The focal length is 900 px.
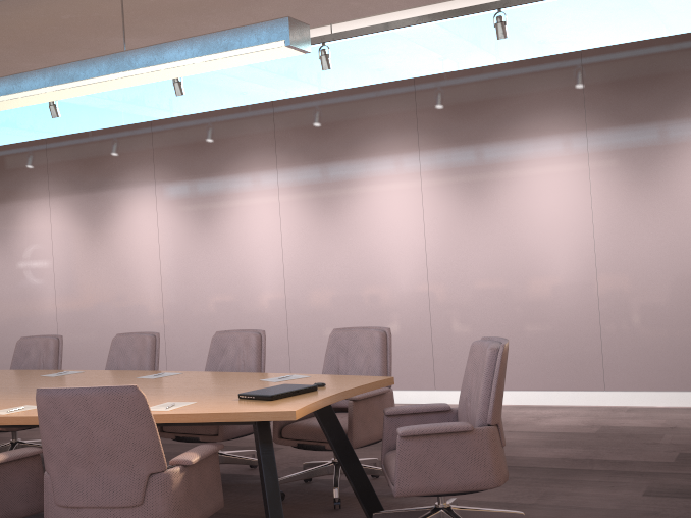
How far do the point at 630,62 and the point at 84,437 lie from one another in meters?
5.70

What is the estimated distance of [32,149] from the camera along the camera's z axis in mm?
10665

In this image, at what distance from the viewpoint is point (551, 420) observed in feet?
23.5

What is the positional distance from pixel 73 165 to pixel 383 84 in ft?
13.0

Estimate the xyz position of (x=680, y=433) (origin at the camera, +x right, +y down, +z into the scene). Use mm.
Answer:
(2362, 1233, 6338)

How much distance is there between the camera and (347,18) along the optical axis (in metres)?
6.43

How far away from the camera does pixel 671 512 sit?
4.52m

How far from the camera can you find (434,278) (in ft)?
27.4

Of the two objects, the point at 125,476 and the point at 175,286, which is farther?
the point at 175,286

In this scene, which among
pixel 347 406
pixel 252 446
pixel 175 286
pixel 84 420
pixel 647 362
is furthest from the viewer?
pixel 175 286

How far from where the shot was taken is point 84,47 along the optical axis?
6777mm

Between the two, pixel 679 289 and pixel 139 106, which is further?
pixel 139 106

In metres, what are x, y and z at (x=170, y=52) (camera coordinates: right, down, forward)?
(-0.88, -1.04, 4.57)

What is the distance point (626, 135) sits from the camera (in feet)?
24.6

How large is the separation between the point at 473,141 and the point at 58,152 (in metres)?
5.04

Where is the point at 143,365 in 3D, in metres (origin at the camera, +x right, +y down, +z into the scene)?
(-1.44, 0.76, 6.48)

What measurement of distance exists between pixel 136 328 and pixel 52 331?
4.08 ft

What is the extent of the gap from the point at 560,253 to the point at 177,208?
13.6 ft

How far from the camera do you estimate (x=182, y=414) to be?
13.0 ft

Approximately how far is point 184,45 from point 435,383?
473cm

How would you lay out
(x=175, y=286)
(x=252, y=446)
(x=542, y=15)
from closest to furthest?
(x=252, y=446) → (x=542, y=15) → (x=175, y=286)

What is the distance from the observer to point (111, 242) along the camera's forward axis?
10.1 m

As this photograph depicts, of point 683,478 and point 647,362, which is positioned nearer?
point 683,478
